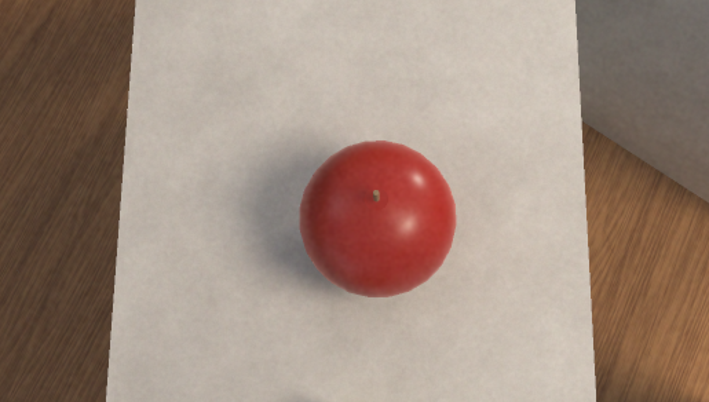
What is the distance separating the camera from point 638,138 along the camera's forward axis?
0.797 meters

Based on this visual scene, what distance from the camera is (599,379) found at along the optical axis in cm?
78.3

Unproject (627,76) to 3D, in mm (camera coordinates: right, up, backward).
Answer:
(182, 83, -727)

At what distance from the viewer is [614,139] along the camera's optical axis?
0.825 m

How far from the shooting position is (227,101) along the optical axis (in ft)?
1.826

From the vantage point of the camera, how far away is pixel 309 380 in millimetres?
516

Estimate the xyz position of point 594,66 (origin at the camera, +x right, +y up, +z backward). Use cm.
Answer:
(16.4, 9.2, -74.6)

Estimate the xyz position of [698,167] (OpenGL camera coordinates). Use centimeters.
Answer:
(24.3, 2.4, -77.4)

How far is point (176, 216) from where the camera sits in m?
0.540

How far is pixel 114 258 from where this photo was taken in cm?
81.9

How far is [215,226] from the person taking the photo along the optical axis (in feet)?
1.766

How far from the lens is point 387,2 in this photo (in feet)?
1.867
